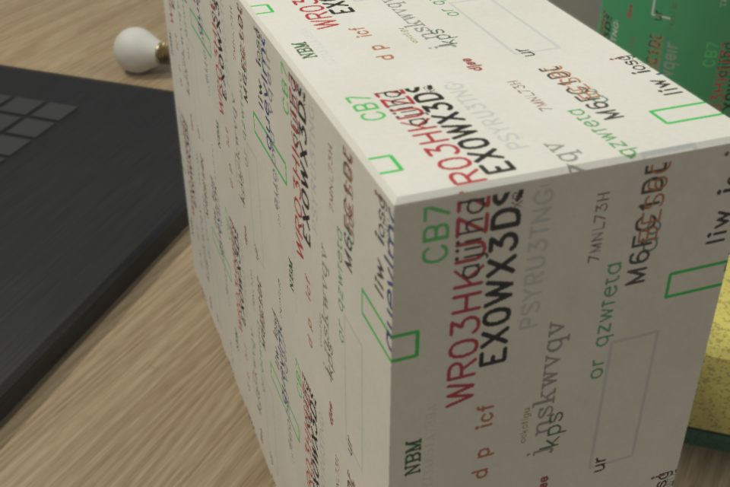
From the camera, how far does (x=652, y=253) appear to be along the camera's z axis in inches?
6.17

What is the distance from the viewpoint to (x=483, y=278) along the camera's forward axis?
147 mm

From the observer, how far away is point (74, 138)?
44.8 cm

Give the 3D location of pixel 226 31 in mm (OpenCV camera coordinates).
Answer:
(-32, -49, 226)

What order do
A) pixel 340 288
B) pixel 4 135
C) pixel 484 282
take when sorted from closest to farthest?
pixel 484 282 → pixel 340 288 → pixel 4 135

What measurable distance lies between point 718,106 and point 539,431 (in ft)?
0.849

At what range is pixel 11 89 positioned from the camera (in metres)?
0.494

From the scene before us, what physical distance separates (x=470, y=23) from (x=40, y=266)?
22.5 centimetres

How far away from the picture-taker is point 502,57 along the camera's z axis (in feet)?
0.581

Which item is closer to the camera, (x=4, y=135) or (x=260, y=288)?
(x=260, y=288)

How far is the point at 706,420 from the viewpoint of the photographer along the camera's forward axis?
29.1 cm

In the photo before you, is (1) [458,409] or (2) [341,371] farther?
(2) [341,371]

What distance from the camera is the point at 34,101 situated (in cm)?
47.9

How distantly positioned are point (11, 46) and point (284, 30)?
0.438 m

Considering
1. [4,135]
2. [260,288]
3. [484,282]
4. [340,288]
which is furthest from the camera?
[4,135]

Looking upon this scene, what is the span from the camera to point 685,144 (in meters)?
0.148

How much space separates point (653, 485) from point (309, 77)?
104 mm

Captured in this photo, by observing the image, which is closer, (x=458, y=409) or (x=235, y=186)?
(x=458, y=409)

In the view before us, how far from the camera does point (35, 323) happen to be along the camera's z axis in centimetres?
33.1

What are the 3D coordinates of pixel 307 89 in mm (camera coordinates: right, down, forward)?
(-10, -27, 167)

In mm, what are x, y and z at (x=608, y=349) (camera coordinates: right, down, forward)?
(42, 18, 165)

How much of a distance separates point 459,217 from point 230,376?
0.661ft

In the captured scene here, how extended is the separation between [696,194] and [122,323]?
0.802ft
